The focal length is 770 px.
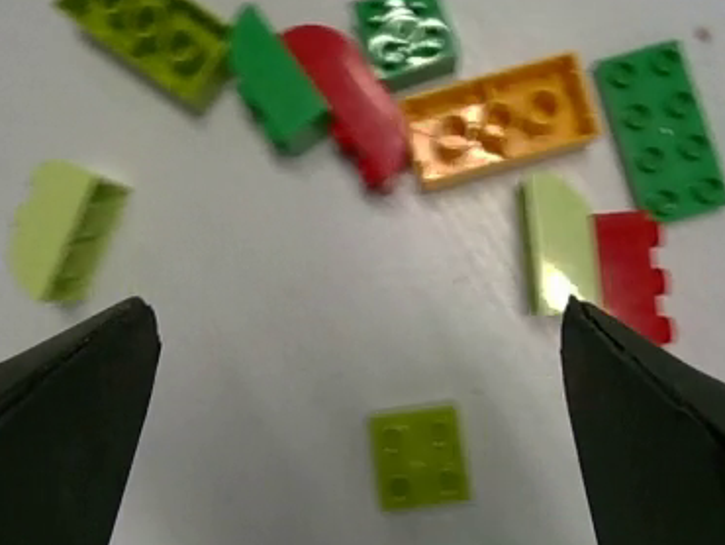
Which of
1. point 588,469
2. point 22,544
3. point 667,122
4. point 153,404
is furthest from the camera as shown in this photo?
point 153,404

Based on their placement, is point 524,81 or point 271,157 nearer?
point 524,81

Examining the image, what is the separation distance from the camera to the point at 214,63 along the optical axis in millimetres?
275

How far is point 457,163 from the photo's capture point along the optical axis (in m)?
0.271

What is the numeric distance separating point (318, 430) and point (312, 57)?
0.133 m

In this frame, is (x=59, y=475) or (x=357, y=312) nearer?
(x=59, y=475)

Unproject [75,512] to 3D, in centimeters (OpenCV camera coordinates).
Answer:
(-4.2, 3.5, 11.6)

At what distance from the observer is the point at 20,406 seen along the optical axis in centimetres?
9.8

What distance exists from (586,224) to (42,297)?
18.5 cm

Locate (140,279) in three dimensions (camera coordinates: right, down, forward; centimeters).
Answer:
(-8.4, 0.2, 29.4)

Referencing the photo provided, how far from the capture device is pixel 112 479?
132mm

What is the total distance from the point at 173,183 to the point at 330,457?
11.9cm

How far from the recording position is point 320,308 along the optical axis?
11.28 inches

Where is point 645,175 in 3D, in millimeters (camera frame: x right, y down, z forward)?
(100, -34, 267)

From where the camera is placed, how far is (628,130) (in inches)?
10.55

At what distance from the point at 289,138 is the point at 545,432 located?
0.138 metres

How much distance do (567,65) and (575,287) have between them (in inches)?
3.11

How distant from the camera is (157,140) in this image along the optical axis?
296 mm

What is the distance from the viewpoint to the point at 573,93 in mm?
264

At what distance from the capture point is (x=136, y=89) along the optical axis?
298mm

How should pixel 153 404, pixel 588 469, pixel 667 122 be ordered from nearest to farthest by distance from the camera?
pixel 588 469
pixel 667 122
pixel 153 404

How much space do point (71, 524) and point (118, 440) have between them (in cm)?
2.0
